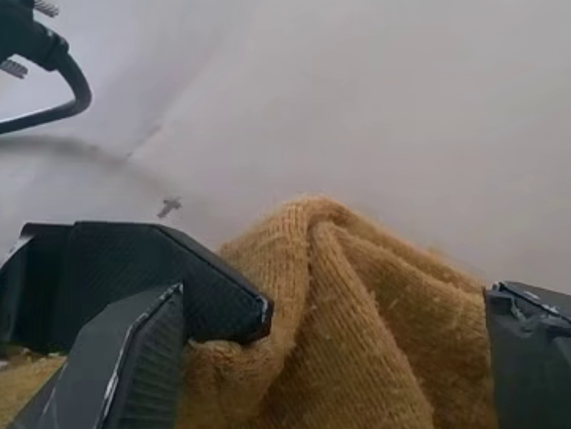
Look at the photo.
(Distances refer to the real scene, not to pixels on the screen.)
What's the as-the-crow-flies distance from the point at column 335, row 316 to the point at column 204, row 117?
127 millimetres.

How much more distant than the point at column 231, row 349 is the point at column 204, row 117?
115 millimetres.

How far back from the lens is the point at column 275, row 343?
103 millimetres.

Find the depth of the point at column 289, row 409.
105 millimetres.

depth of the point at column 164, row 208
199 millimetres.

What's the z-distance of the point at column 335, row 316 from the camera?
108 millimetres.

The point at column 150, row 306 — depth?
83 millimetres.

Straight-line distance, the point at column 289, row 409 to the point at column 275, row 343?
13 millimetres.

